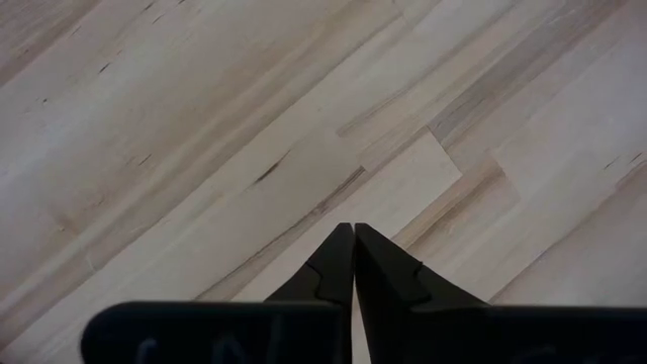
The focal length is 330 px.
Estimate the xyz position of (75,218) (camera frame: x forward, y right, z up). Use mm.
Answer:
(194, -150, -20)

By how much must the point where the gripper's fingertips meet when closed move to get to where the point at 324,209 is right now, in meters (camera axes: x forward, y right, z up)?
(0.107, -0.011, 0.003)

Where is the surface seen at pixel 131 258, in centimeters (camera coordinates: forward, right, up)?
(20.2, -12.0, -4.6)

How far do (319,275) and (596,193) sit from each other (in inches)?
10.76

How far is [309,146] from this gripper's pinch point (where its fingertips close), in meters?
0.110

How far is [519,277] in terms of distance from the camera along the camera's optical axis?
0.247m

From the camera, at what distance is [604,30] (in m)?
0.227

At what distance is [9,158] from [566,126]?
358 millimetres

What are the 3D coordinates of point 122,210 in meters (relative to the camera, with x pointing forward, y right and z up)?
(0.197, -0.123, -0.016)

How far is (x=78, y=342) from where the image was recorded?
0.668 ft

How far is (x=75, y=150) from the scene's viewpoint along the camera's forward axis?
0.188 m

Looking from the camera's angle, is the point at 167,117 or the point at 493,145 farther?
the point at 493,145

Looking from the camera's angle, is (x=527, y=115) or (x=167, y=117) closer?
(x=167, y=117)

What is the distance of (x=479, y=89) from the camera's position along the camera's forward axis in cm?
22.0

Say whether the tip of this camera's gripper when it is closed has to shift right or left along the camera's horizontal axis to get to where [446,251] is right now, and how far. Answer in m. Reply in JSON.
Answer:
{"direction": "right", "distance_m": 0.077}

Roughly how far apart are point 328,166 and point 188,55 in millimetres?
106

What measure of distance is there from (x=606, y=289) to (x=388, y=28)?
268 millimetres

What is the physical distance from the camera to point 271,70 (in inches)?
7.80

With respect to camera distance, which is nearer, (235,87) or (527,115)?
(235,87)

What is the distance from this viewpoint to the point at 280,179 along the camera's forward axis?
209 millimetres

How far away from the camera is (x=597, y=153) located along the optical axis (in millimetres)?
241

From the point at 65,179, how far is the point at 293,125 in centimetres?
13.8

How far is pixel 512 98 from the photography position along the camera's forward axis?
22.4 centimetres

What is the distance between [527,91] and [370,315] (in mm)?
215

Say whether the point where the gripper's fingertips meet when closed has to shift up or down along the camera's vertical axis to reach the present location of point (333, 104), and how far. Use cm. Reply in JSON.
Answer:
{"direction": "up", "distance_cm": 7.0}
